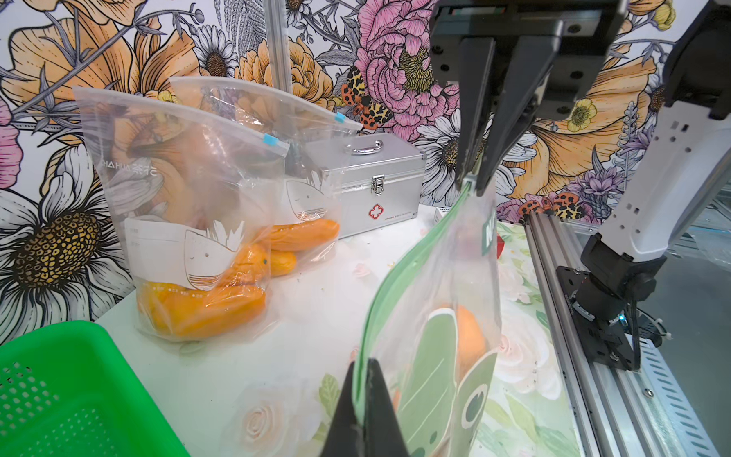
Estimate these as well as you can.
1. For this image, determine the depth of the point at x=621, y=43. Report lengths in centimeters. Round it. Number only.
54
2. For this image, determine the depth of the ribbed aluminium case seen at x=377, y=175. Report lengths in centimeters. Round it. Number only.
58
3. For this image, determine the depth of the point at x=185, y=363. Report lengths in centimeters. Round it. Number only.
40
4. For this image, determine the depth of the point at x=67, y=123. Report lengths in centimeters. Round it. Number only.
36
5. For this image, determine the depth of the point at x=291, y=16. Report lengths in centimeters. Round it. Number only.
68
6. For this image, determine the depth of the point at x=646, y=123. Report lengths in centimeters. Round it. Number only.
59
